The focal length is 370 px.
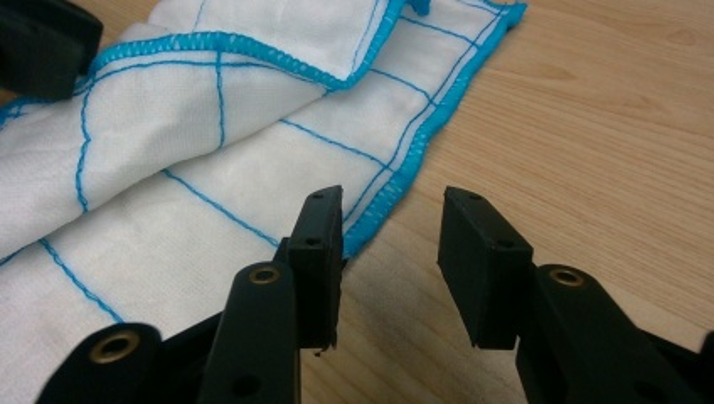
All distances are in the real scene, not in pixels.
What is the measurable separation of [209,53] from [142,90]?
1.10 inches

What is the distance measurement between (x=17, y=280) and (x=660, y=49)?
0.289m

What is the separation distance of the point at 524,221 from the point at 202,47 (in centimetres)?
13.2

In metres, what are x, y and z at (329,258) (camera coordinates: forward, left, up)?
(0.071, 0.005, -0.011)

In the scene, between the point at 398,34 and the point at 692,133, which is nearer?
the point at 692,133

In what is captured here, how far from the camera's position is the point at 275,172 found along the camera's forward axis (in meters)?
0.144

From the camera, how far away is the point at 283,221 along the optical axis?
13.2 centimetres

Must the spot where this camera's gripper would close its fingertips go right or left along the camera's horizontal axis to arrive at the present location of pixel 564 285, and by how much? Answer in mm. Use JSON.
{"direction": "right", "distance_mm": 28}

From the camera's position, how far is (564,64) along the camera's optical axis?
0.175 m

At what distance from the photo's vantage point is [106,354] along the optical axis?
0.053 metres

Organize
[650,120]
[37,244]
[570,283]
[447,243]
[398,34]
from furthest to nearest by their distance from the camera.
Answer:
[398,34]
[650,120]
[37,244]
[447,243]
[570,283]

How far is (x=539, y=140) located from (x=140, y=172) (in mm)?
157

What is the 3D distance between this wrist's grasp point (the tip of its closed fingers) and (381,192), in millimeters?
25

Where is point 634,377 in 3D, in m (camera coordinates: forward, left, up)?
(0.046, -0.035, -0.022)

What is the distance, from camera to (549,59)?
0.581 feet

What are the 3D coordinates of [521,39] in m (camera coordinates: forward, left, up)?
(0.186, -0.084, 0.083)

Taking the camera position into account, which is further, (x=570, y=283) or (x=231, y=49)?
(x=231, y=49)

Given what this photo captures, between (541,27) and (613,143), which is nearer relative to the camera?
(613,143)

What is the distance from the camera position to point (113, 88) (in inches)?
5.27

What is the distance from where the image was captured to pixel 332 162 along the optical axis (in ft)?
0.479

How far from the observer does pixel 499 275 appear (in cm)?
6.9

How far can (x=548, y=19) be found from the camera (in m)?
0.195

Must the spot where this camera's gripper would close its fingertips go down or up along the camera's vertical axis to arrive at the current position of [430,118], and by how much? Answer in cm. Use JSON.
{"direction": "up", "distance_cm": 4.2}

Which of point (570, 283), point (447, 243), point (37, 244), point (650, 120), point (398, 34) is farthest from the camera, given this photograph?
point (398, 34)

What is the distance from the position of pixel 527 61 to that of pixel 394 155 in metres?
0.090

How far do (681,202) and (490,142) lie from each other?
7.0cm

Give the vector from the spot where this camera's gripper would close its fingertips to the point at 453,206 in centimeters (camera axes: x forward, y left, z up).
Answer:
(-2.5, -1.4, 0.5)
